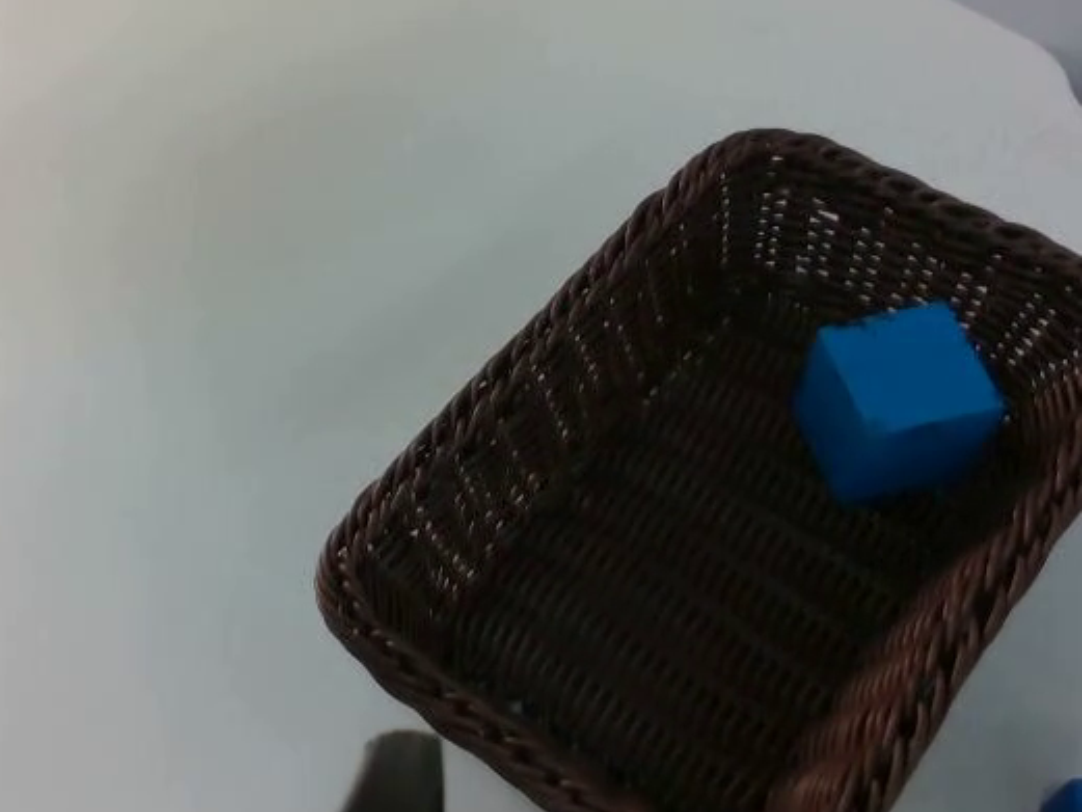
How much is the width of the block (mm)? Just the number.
71
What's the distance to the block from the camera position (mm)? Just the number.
453
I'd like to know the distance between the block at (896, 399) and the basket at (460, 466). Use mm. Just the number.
157
